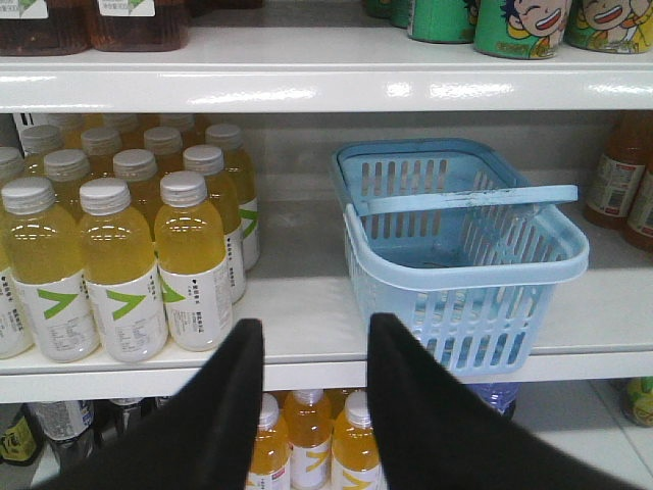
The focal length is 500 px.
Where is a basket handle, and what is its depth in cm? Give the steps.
Position in the image: (543, 194)
Edges: (359, 206), (577, 192)
Span in the image = sqrt((577 - 359)^2 + (206 - 192)^2) = 218 px
Physical span ≈ 17.6 cm
Distance from the camera = focal length * physical span / span in the image = 500 * 17.6 / 218 = 40.4 cm
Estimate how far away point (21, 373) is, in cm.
50.5
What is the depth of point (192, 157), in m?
0.498
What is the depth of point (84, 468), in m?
0.065
